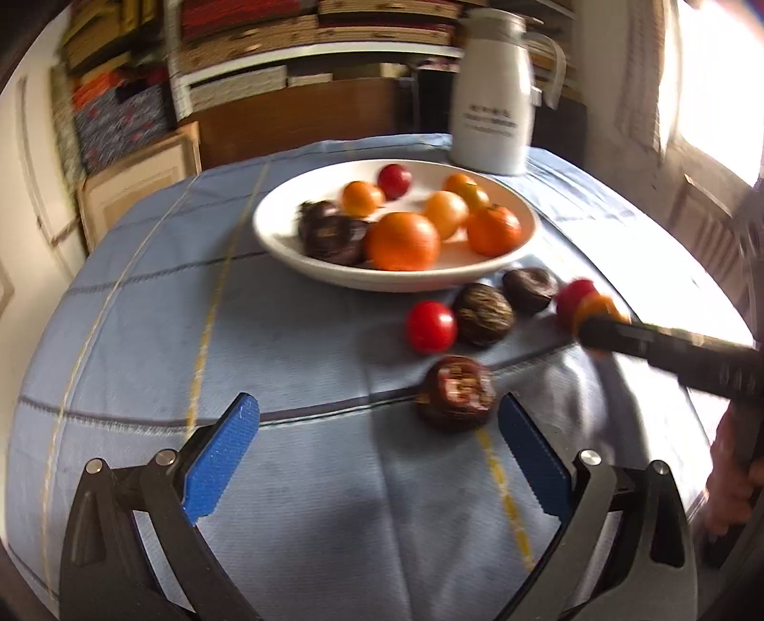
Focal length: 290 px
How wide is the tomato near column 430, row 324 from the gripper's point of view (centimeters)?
2.9cm
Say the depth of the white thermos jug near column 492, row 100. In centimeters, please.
33.3cm
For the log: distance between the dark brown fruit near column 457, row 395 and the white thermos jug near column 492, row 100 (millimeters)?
437mm
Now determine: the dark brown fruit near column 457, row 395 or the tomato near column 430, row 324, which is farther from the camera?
The tomato
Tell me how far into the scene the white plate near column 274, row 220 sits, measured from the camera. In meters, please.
0.245m
